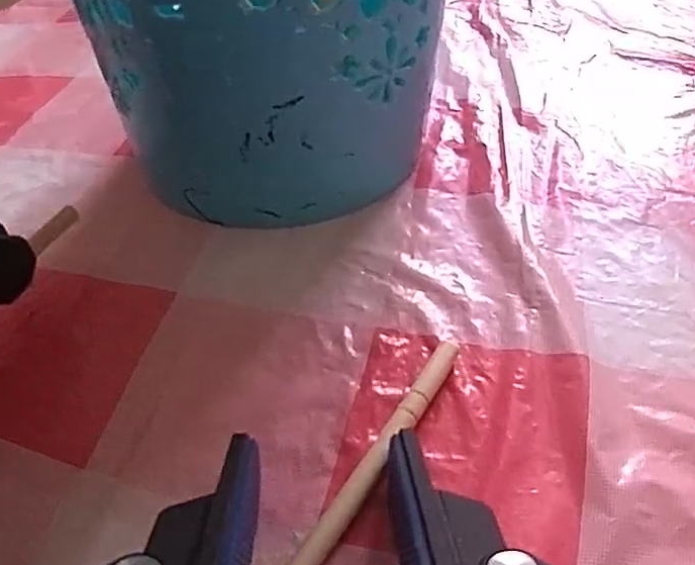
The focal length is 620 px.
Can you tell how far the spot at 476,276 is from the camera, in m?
~0.17 m
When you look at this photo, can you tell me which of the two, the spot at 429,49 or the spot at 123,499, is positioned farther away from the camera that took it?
the spot at 429,49
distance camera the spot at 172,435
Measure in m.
~0.14 m
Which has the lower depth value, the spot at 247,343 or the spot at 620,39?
the spot at 247,343
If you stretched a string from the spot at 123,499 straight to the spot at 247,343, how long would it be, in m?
~0.05 m
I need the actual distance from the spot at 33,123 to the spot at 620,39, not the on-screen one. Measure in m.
~0.27 m
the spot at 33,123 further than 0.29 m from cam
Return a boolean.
false
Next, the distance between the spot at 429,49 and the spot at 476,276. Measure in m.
~0.07 m
